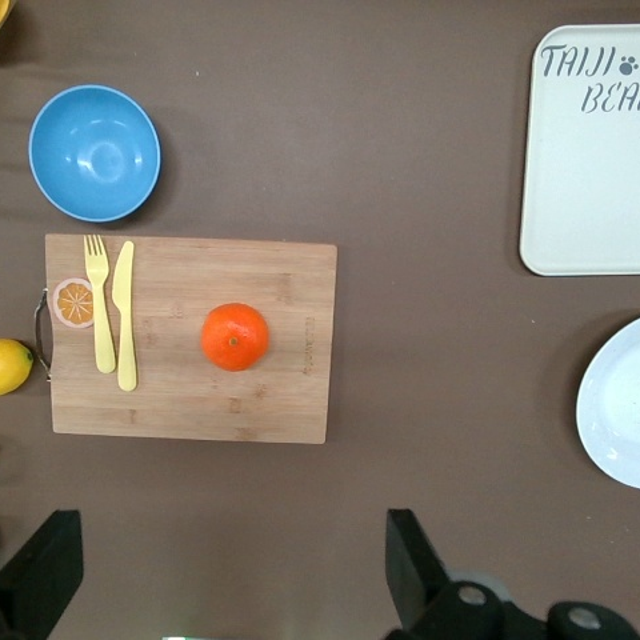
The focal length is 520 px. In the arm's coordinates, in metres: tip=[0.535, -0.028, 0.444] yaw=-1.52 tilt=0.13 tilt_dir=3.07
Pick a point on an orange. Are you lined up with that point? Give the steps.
Orange: pixel (235, 334)
Spot straight below the gripper: (265, 299)
Error right in the image ≈ -0.030 m
Error up in the image ≈ -0.026 m
Image right, in the arm's axes = (cos(yaw), sin(yaw)) = (cos(-1.52), sin(-1.52)) = (0.051, -0.999)
Image up, in the arm's axes = (-sin(yaw), cos(yaw)) = (0.999, 0.051)
Move = error right · image right + error up · image up = -0.030 · (0.051, -0.999) + (-0.026) · (0.999, 0.051) = (-0.028, 0.029) m
Target = tip + move = (0.535, -0.028) + (-0.028, 0.029) = (0.507, 0.001) m
Length of the move = √((-0.028)² + 0.029²) = 0.040 m
Lined up (within 0.02 m)? 0.040 ≥ 0.02, so no
